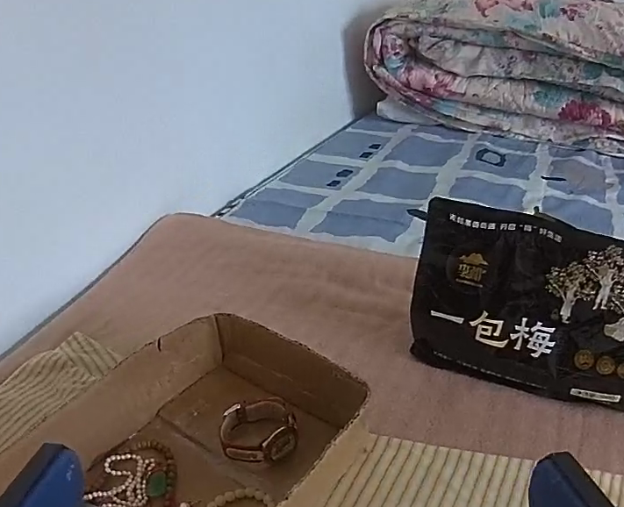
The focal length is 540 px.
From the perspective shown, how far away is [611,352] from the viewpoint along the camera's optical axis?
1.277 ft

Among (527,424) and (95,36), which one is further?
(95,36)

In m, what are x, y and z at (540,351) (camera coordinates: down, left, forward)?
(0.080, -0.192, 0.420)

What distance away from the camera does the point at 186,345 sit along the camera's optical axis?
17.31 inches

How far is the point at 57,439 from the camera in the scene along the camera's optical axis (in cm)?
34.8

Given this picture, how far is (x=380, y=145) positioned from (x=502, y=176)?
275 mm

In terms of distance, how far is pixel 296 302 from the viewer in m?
0.575

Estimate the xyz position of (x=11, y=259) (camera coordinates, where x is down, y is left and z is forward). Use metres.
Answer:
(0.002, 0.320, 0.515)

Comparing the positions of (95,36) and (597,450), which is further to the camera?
(95,36)

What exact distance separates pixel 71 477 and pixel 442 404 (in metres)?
0.381

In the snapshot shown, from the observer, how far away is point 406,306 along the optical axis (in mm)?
559

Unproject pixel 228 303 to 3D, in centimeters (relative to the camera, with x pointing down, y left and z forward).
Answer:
(5.3, 9.0, 57.6)

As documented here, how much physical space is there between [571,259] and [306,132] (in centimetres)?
74.4

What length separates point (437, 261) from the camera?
1.477 feet

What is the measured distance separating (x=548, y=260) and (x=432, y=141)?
2.308ft

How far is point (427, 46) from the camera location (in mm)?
1076

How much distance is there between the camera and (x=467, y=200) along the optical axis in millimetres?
803

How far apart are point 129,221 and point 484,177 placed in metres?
0.580

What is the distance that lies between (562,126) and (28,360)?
1.061 m

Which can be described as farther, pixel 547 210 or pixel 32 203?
pixel 547 210

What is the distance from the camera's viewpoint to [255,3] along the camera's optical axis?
81.4 centimetres

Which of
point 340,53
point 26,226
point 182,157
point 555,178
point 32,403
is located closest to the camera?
point 32,403

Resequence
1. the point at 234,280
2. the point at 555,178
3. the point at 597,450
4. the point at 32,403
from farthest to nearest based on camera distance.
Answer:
the point at 555,178, the point at 234,280, the point at 32,403, the point at 597,450
